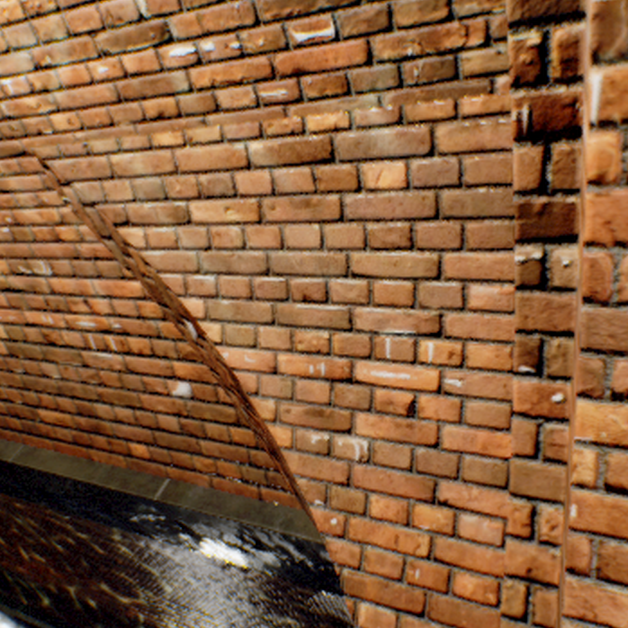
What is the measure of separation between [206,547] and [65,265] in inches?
70.7

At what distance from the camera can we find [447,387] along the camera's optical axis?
1.83 m

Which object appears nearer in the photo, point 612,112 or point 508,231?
point 612,112

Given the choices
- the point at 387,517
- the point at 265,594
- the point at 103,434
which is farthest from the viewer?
the point at 265,594

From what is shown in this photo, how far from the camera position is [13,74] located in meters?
2.19

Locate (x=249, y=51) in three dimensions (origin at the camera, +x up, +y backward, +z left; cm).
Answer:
(77, -173, 19)

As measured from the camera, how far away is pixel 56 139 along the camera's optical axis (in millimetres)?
2309

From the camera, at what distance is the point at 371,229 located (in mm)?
1832

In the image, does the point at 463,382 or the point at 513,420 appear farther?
the point at 463,382

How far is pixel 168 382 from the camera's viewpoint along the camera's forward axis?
2849mm

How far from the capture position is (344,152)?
177cm

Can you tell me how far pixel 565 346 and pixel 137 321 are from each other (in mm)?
2053

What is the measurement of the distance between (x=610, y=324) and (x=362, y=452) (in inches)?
49.8

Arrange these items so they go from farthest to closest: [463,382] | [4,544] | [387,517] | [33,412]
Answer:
[4,544], [33,412], [387,517], [463,382]

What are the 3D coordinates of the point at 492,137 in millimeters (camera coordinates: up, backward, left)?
(469, -1553, -481)

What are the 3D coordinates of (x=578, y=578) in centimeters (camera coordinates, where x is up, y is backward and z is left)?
(-46, -97, -46)

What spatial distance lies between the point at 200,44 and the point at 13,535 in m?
7.73

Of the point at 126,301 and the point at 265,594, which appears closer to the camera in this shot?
the point at 126,301

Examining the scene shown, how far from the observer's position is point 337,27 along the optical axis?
1.58 m

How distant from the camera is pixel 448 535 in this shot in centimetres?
184

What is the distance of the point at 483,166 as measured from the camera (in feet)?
5.24

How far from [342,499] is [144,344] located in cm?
130

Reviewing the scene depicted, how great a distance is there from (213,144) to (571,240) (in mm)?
1276
